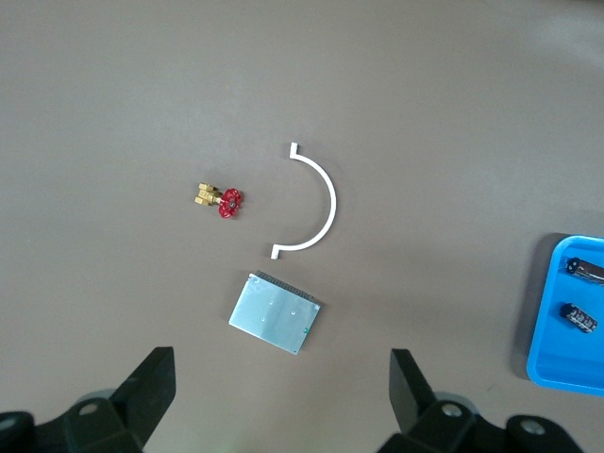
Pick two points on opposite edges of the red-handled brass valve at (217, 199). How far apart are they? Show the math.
Real span ≈ 7.3 cm
Endpoints: (198, 193), (240, 206)
Span in the image = √((240 - 198)² + (206 - 193)²) = 44 px
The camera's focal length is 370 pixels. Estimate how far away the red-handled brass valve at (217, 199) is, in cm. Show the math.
Distance = focal length · real span / span in the image = 370 · 7.3 / 44 = 61.4 cm
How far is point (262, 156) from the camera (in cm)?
62.6
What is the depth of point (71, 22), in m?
0.617
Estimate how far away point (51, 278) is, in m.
0.673
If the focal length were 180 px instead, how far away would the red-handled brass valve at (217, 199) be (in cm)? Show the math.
Distance = focal length · real span / span in the image = 180 · 7.3 / 44 = 29.9 cm
